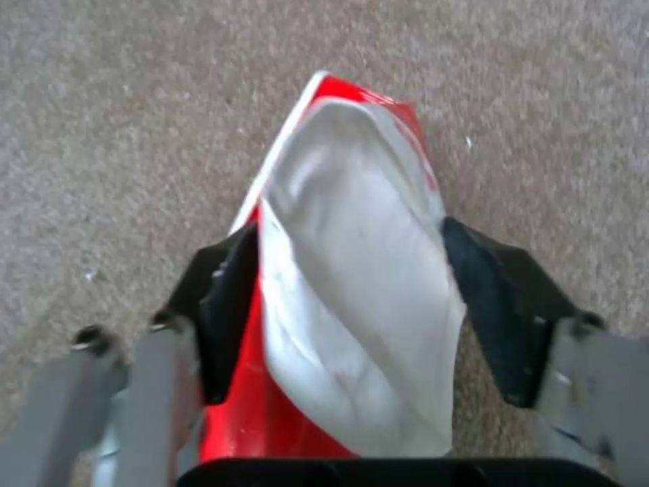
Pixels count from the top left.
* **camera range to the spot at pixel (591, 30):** 16.4cm
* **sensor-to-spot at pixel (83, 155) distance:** 15.7cm
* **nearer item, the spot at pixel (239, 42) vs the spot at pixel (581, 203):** the spot at pixel (581, 203)
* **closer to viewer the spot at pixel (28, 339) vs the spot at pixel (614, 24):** the spot at pixel (28, 339)
